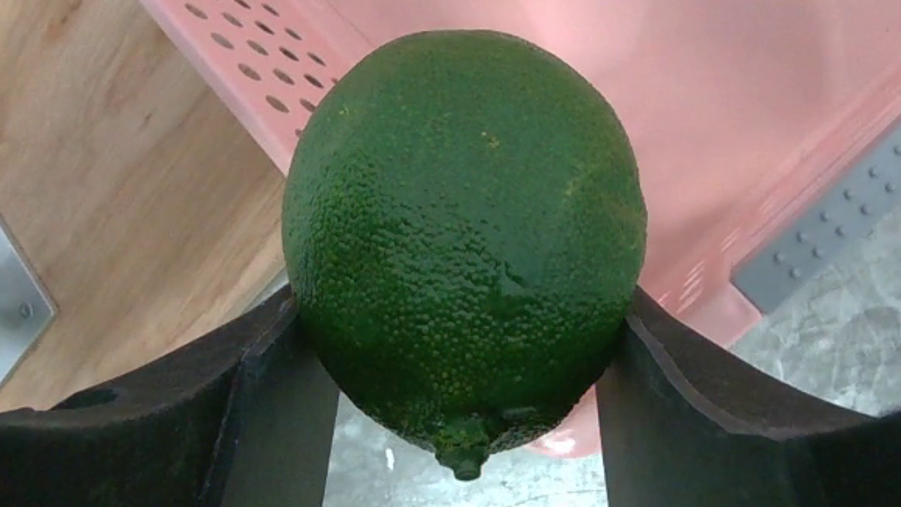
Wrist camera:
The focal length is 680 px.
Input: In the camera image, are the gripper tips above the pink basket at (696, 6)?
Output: no
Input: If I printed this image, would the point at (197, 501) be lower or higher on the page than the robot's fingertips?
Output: lower
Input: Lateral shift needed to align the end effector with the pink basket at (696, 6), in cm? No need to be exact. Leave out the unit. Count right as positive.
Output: +7
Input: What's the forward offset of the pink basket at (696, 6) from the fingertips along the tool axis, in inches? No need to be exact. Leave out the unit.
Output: 4
